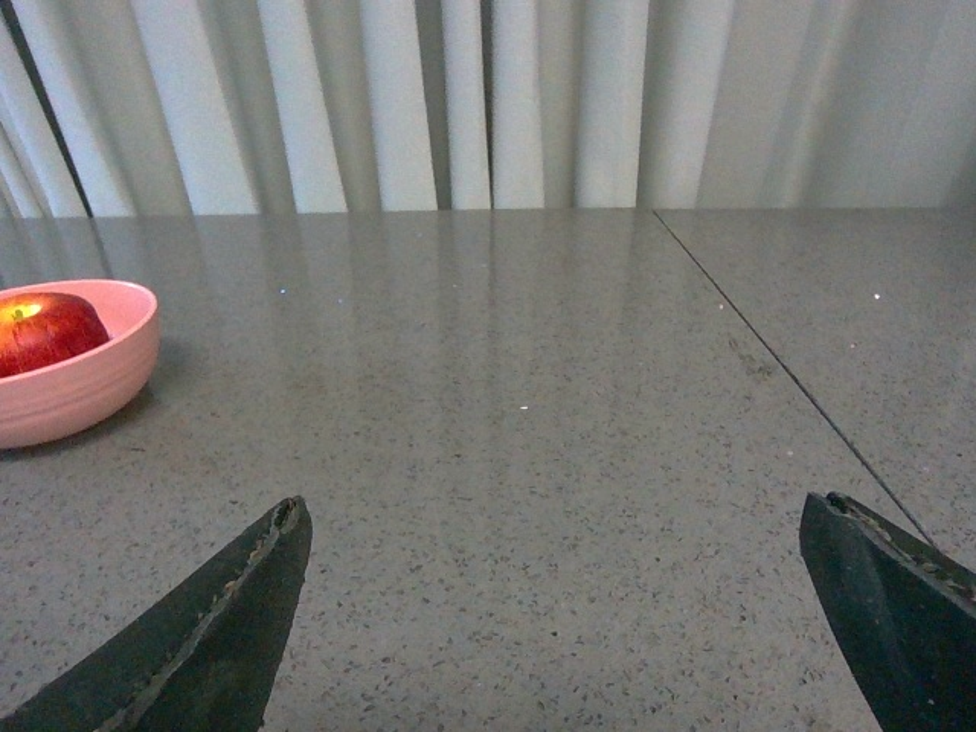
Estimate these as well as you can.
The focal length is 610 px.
Right now, the bowl at 69,389 is 11.2 inches from the gripper tips.
